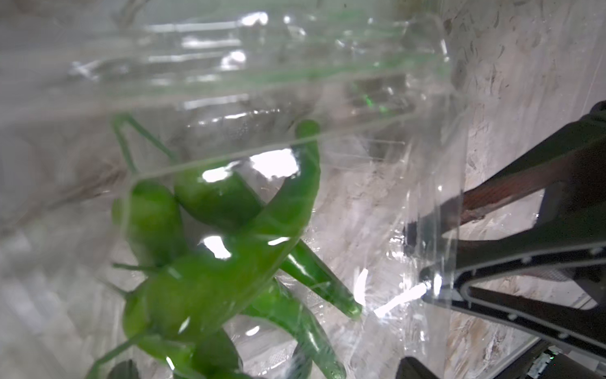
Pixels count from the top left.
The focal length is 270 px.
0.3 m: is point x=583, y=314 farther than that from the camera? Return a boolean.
False
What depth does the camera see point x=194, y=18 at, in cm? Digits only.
10.8
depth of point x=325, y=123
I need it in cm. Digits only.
14.9
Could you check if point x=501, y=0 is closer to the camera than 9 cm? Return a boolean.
False
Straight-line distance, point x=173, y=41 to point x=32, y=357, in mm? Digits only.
137
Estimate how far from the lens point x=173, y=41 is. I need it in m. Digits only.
0.106
